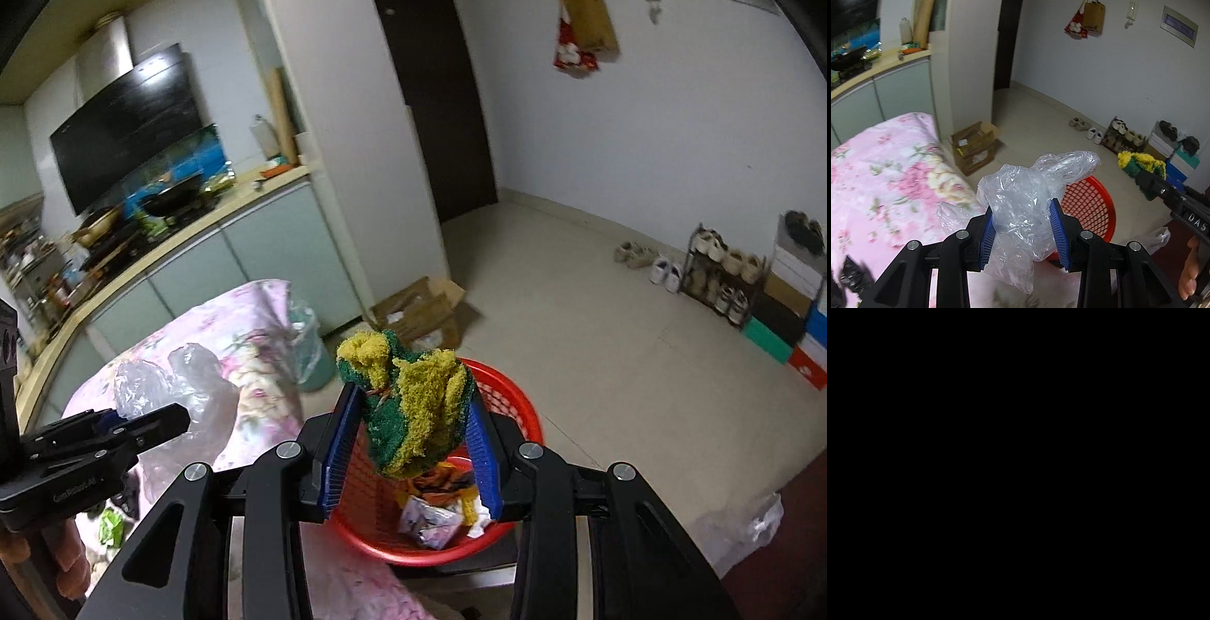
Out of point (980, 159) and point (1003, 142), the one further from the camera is point (1003, 142).
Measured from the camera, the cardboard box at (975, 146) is 1.020 meters away.
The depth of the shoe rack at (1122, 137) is 1.419 meters.
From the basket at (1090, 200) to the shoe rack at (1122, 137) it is 1.386 meters.
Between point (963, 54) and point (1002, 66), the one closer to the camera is point (963, 54).
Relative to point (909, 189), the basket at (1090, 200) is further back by 0.121 meters.
